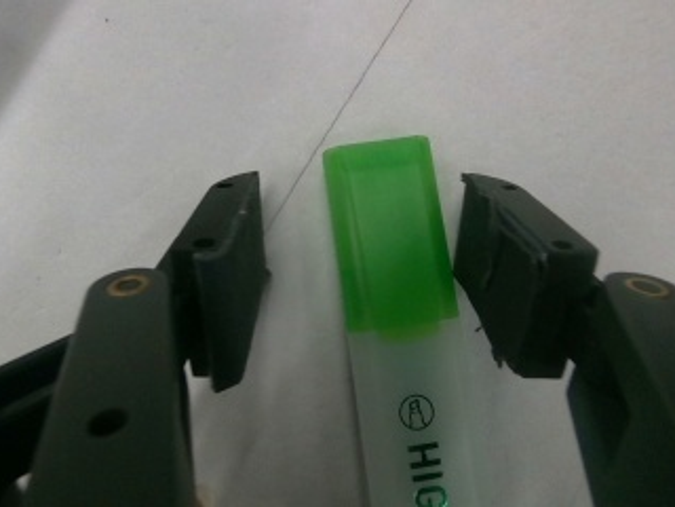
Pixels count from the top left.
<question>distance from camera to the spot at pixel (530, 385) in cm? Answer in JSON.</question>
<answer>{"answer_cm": 10.6}</answer>
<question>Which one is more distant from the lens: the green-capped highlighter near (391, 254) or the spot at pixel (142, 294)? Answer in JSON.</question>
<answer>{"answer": "green-capped highlighter near (391, 254)"}</answer>
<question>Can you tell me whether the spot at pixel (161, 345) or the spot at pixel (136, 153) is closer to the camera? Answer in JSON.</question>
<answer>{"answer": "spot at pixel (161, 345)"}</answer>
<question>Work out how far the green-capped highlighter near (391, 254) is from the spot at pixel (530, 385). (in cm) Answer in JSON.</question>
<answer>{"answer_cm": 4.7}</answer>
